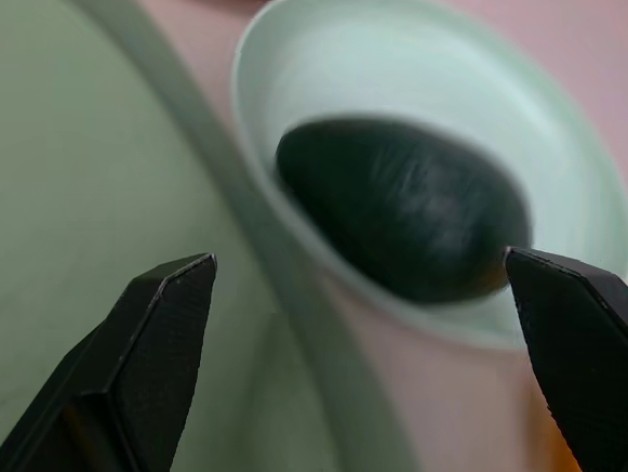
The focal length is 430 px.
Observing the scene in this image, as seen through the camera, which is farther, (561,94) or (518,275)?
(561,94)

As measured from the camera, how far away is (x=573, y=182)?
0.728ft

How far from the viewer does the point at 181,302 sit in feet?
0.261

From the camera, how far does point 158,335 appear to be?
0.228 ft

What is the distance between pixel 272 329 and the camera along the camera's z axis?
0.440 feet

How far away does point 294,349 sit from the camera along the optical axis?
13.3 centimetres

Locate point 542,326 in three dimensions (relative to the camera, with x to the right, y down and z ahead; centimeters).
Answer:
(4.6, 1.8, 8.5)

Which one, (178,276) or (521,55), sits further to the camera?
(521,55)

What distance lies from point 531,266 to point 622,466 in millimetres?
39

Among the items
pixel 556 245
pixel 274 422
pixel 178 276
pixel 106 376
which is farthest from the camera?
pixel 556 245

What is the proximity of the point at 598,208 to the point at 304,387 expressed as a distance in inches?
7.04

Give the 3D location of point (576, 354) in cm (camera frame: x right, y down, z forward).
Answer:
(4.6, 2.1, 7.4)

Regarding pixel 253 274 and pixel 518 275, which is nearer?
pixel 518 275

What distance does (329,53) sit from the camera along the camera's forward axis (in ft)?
0.666

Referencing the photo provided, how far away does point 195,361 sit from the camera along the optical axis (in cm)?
8.6

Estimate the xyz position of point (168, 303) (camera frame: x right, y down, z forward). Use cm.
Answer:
(-2.5, 1.2, 7.4)

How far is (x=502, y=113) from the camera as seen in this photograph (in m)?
0.236

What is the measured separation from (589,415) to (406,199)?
6.9 cm

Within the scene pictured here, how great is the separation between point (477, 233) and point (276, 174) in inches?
2.67

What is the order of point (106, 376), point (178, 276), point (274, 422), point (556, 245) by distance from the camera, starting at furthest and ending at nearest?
1. point (556, 245)
2. point (274, 422)
3. point (178, 276)
4. point (106, 376)

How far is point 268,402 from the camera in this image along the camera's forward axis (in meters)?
0.124

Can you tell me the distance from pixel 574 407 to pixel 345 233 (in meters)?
0.072
